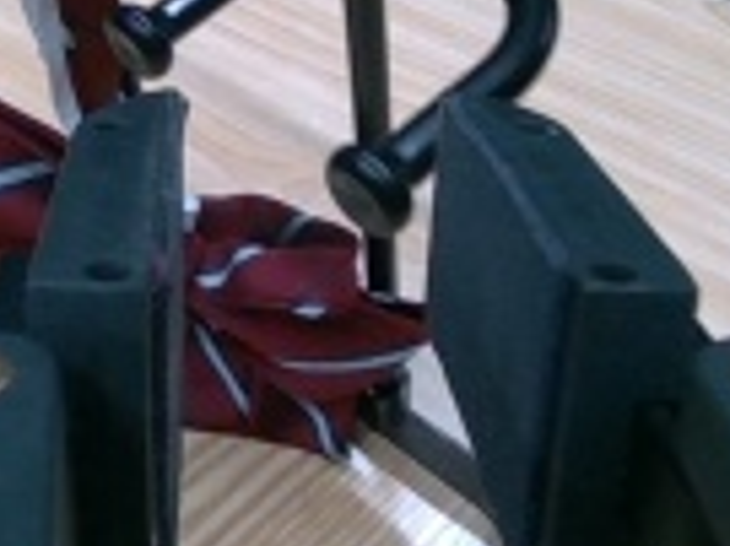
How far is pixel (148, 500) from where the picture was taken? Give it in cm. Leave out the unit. 7.9
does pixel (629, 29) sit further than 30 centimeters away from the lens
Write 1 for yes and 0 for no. 1
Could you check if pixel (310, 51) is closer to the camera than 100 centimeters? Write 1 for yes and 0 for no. 1
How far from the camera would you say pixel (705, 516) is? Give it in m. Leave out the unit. 0.074
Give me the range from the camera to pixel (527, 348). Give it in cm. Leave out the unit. 8.4
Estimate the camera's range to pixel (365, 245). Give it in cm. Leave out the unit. 27.2
